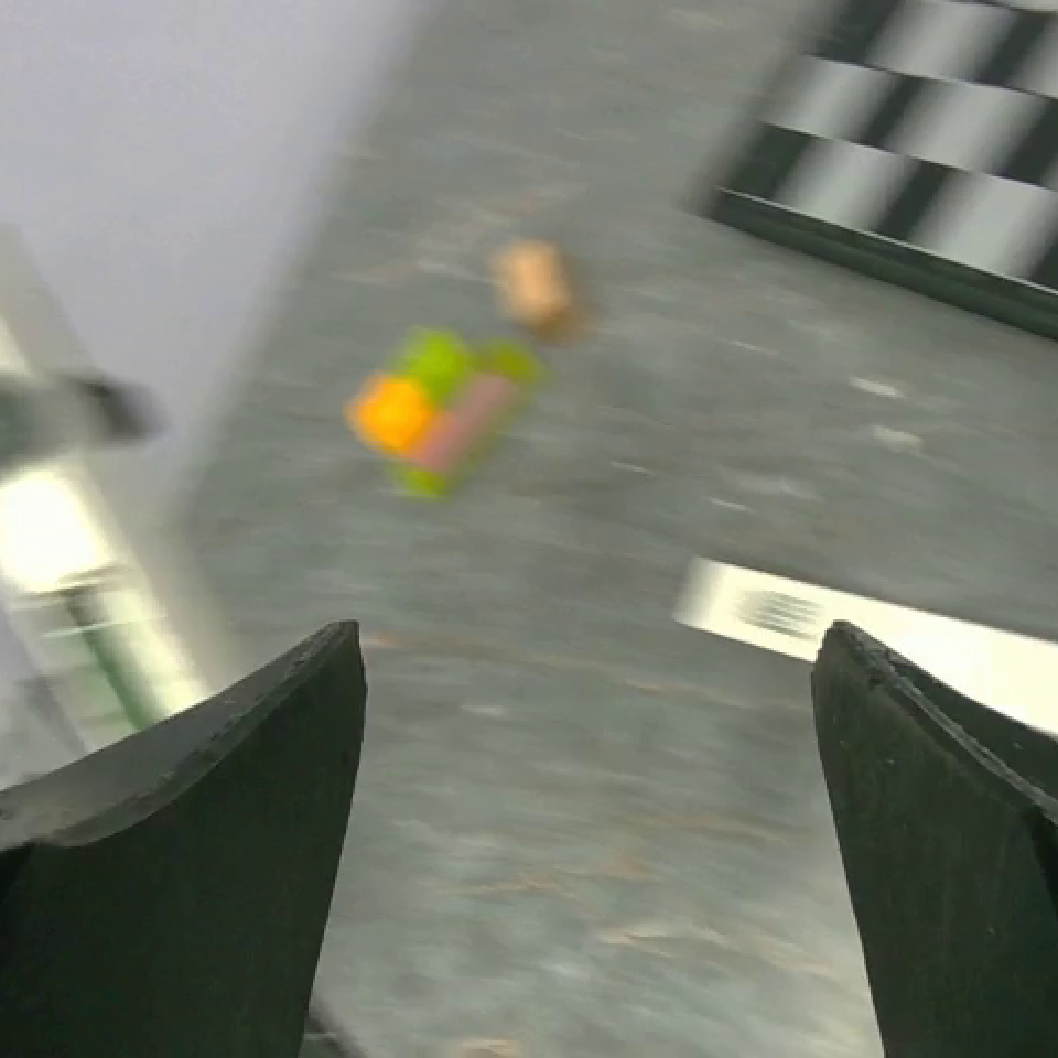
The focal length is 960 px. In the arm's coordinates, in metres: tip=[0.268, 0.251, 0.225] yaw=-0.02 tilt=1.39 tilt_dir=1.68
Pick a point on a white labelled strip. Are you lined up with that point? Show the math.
White labelled strip: pixel (1041, 682)
Going straight down, the gripper lands at: (983, 826)
Error right in the picture ≈ 0.027 m
Error up in the picture ≈ 0.043 m
Picture right, in the arm's axes = (cos(yaw), sin(yaw)) = (cos(-0.02), sin(-0.02)) = (1.000, -0.020)
Picture up, in the arm's axes = (-sin(yaw), cos(yaw)) = (0.020, 1.000)
Move = error right · picture right + error up · picture up = 0.027 · (1.000, -0.020) + 0.043 · (0.020, 1.000) = (0.028, 0.042) m
Target = tip + move = (0.268, 0.251) + (0.028, 0.042) = (0.296, 0.293) m
Length of the move = √(0.028² + 0.042²) = 0.050 m
Lined up (within 0.02 m)? 0.050 ≥ 0.02, so no
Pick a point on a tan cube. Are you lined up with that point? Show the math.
Tan cube: pixel (530, 265)
Going straight down, the gripper lands at: (983, 826)
Error right in the picture ≈ -0.171 m
Error up in the picture ≈ 0.298 m
Picture right, in the arm's axes = (cos(yaw), sin(yaw)) = (cos(-0.02), sin(-0.02)) = (1.000, -0.020)
Picture up, in the arm's axes = (-sin(yaw), cos(yaw)) = (0.020, 1.000)
Move = error right · picture right + error up · picture up = -0.171 · (1.000, -0.020) + 0.298 · (0.020, 1.000) = (-0.165, 0.301) m
Target = tip + move = (0.268, 0.251) + (-0.165, 0.301) = (0.103, 0.552) m
Length of the move = √((-0.165)² + 0.301²) = 0.343 m
Lined up (within 0.02 m)? 0.343 ≥ 0.02, so no
